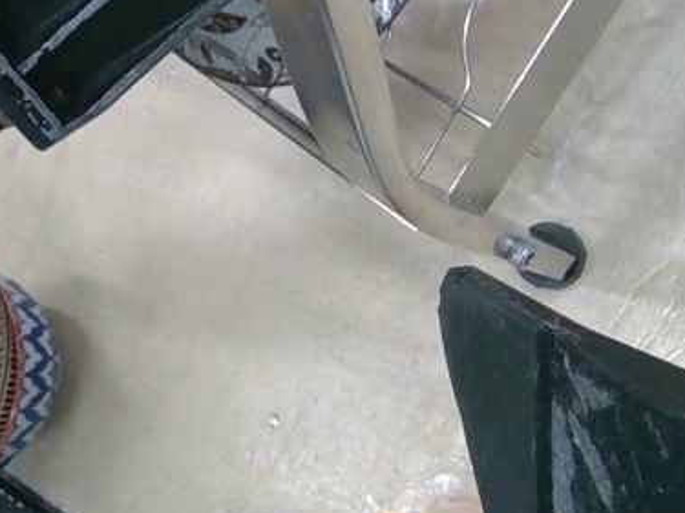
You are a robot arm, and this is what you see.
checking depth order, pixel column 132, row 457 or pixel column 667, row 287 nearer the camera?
Pixel column 667, row 287
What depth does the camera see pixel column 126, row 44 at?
~21.1 centimetres
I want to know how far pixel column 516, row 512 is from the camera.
~12.2 centimetres
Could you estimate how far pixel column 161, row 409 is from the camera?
~38.6 centimetres
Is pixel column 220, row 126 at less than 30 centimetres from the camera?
No
